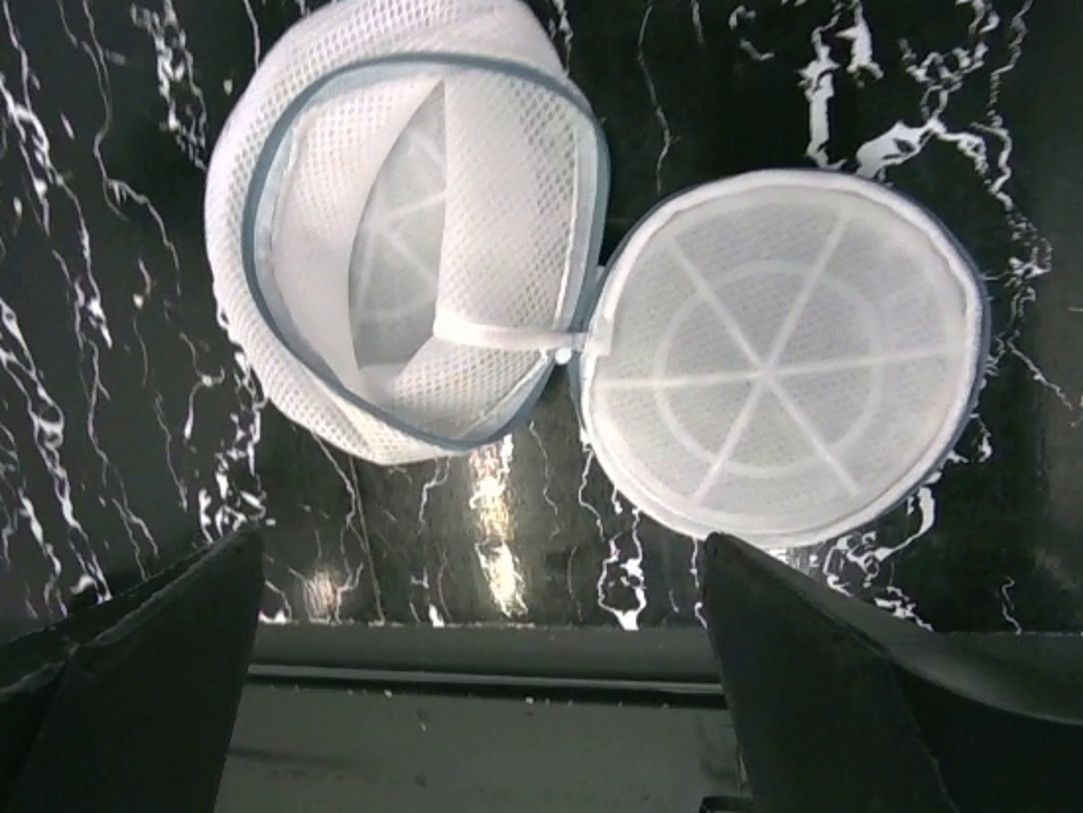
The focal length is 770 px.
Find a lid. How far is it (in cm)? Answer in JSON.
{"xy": [778, 369], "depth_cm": 31.5}
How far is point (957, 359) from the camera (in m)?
0.298
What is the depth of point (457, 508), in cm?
39.8
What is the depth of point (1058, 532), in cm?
31.5
